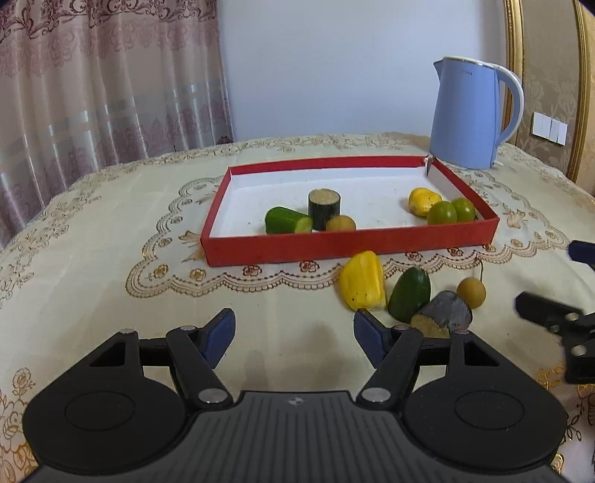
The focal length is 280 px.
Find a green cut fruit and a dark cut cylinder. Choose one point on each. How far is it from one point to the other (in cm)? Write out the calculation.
Green cut fruit: at (279, 220), depth ≈ 26.1 cm
Dark cut cylinder: at (323, 201), depth ≈ 28.0 cm
Gap across the image ≈ 4.8 cm
Depth gap = 28.0 − 26.1 = 1.9 cm
Straight-line distance = √(gap across the image² + depth gap²) = √(4.8² + 1.9²) = 5.2 cm
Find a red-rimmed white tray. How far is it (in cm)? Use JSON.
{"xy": [375, 187], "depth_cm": 38.3}
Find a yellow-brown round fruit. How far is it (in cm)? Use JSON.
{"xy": [472, 291], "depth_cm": 19.0}
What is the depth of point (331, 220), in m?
0.270
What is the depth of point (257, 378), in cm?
16.6
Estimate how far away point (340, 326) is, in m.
0.200
